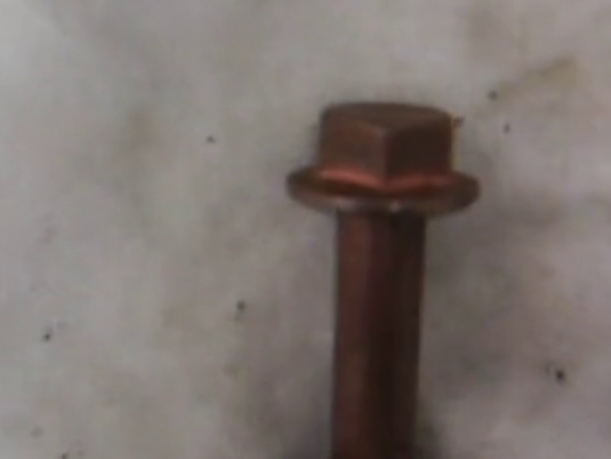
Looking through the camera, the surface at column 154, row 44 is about 10.7 cm away.
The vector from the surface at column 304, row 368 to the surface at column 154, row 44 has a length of 4.1 cm.
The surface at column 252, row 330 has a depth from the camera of 11.5 cm.
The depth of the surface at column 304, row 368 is 11.7 cm.
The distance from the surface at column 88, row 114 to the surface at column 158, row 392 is 3.3 cm.
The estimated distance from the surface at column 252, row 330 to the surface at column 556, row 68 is 4.6 cm.
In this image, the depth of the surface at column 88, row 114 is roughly 10.8 cm.
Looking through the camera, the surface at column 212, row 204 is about 11.1 cm away.
